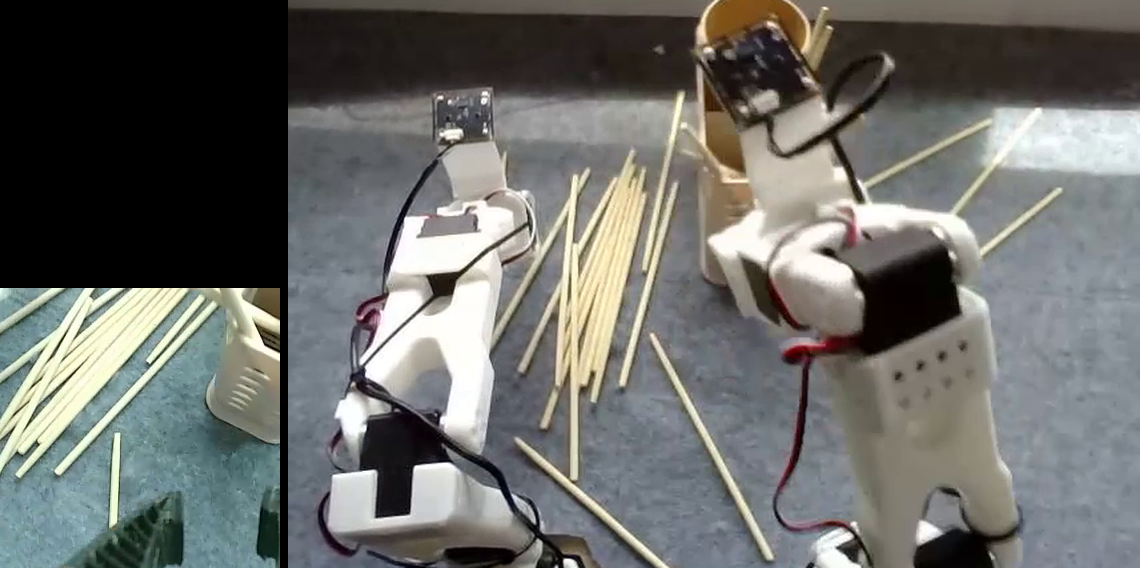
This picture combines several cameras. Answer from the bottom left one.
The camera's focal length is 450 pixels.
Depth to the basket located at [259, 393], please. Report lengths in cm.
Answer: 22.8
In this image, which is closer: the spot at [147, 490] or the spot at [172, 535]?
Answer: spot at [172, 535]
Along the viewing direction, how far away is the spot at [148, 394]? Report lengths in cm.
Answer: 33.4
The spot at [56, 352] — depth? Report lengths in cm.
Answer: 34.3
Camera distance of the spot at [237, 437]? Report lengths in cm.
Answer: 32.3
